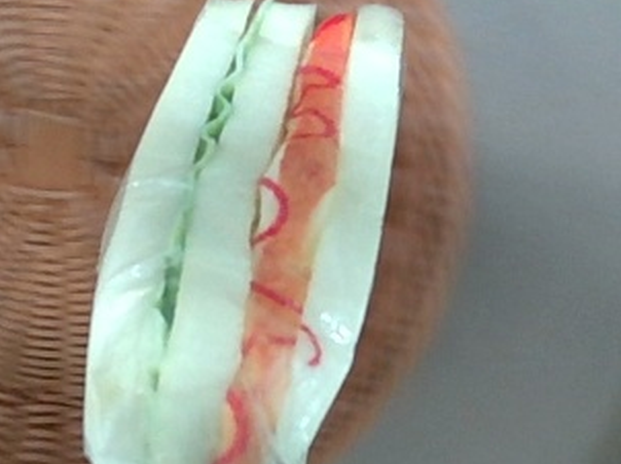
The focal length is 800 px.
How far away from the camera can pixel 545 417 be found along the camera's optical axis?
0.336 m

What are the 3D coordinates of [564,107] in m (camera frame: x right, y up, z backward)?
(0.094, 0.047, -0.301)

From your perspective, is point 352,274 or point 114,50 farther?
point 114,50

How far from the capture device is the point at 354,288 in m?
0.145

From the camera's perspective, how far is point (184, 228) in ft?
0.480

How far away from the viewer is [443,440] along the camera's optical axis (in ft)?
1.120

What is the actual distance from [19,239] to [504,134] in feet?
0.642

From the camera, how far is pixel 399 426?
13.42 inches

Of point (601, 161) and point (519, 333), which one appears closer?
point (601, 161)

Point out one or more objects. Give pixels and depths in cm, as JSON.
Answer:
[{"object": "wrapped sandwich", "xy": [260, 304], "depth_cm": 13.9}]

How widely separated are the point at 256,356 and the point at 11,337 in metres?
0.225

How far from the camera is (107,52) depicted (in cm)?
29.3

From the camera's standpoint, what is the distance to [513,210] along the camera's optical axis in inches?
12.32

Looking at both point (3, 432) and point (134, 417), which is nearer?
point (134, 417)

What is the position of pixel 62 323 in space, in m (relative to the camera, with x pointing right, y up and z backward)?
(-0.102, -0.038, -0.324)

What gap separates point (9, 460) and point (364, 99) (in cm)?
23.3

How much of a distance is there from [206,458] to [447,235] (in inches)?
5.87

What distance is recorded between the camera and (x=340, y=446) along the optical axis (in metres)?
0.280
